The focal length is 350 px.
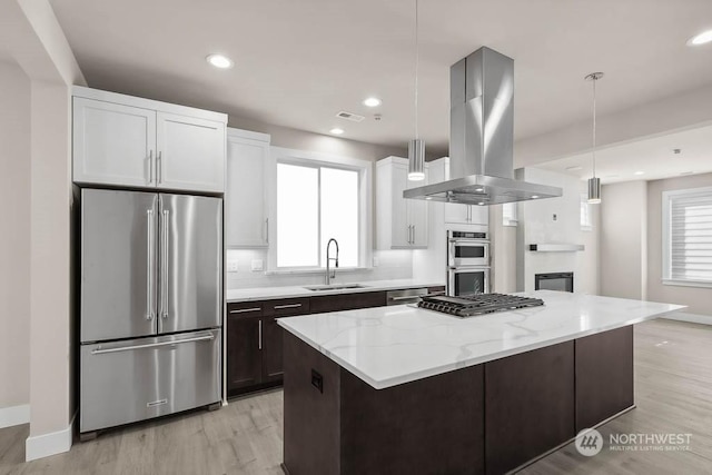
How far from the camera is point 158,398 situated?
2.65 metres

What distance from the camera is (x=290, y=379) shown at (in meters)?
2.02

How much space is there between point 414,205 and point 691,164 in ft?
13.8

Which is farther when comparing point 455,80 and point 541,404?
point 455,80

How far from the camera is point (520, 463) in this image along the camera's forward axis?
2.12 m

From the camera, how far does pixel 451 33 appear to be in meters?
2.30

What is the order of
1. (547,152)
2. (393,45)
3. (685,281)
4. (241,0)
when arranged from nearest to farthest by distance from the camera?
(241,0) < (393,45) < (547,152) < (685,281)

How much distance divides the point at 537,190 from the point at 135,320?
309 centimetres

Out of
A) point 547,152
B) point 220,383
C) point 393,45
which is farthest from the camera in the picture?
point 547,152

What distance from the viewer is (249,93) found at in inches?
126

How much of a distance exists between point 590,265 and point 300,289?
6238 mm

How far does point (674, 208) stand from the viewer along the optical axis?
6363 millimetres

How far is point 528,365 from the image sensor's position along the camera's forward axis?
2152mm

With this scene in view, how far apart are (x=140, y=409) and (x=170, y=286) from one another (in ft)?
2.99

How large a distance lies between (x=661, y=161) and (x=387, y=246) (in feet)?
13.6

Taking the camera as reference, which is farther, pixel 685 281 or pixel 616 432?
pixel 685 281

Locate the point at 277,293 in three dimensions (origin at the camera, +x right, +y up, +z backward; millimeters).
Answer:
(-764, -542, -3432)

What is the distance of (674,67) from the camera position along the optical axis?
2711 mm

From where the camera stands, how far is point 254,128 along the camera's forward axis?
387 cm

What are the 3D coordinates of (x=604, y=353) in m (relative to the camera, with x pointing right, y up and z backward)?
(1.88, -0.87, -2.66)

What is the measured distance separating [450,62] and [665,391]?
3.52 metres

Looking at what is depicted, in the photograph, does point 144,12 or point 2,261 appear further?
point 2,261

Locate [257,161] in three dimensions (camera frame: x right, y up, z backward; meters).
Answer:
(-1.00, 0.77, -3.56)
